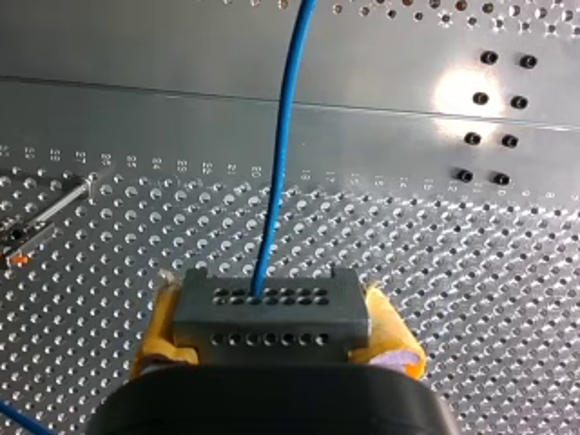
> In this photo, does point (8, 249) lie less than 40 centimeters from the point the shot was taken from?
Yes.
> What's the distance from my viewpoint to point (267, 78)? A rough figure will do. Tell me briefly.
Close to 42 centimeters.
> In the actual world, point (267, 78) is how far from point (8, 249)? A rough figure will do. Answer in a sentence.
They're about 22 centimeters apart.
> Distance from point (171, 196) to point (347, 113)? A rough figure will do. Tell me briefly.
Close to 16 centimeters.
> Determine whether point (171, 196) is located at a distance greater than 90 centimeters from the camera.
No.
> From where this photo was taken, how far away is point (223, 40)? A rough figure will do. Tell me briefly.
About 41 centimeters.
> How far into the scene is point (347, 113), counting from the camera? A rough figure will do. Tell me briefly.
43 centimeters or so.
